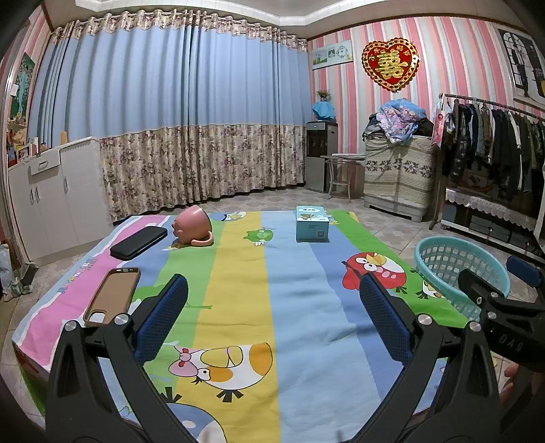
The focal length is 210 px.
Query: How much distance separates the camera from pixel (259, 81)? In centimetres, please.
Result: ~246.1 centimetres.
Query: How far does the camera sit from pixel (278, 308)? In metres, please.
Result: ~0.261 metres.
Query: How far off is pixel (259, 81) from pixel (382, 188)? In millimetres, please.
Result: ~2094 millimetres.
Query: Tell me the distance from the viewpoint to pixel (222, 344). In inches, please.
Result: ~8.0 inches.
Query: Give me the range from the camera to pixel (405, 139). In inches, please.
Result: ~64.1 inches.
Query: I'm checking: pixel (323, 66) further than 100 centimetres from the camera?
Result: Yes.
